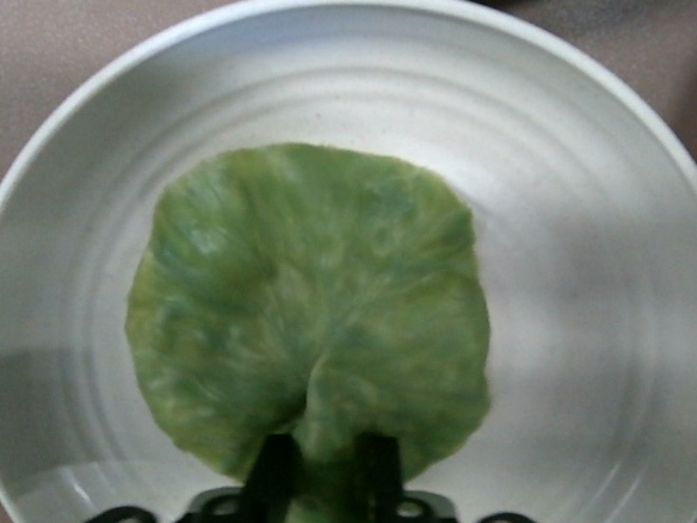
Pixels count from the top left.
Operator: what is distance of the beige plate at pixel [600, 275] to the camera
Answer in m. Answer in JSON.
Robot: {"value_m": 0.136}
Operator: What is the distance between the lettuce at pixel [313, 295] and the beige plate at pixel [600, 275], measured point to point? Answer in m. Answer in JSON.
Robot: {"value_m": 0.073}
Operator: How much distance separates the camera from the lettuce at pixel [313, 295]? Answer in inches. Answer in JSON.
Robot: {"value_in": 5.4}
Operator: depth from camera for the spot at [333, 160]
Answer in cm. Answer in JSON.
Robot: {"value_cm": 13.0}
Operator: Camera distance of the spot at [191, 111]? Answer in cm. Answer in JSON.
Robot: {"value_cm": 12.8}
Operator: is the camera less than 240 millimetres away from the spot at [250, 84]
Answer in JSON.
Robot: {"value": true}
